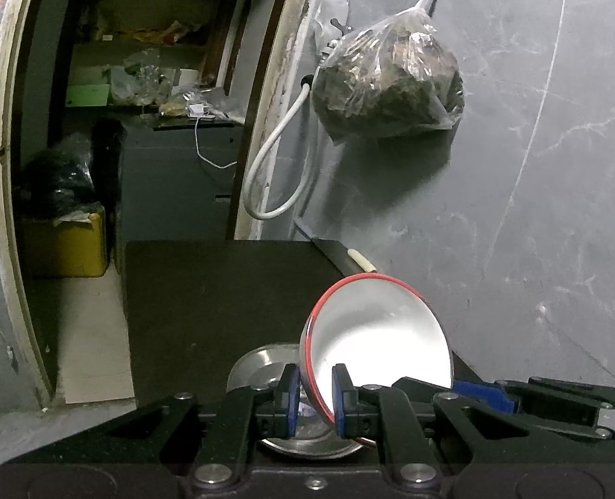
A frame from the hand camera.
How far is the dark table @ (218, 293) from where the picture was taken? approx. 20.9 inches
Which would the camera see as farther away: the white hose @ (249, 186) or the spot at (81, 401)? the spot at (81, 401)
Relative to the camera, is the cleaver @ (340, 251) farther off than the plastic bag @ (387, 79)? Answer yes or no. yes
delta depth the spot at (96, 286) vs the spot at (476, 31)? approx. 43.4 inches
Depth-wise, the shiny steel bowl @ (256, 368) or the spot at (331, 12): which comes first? the shiny steel bowl @ (256, 368)
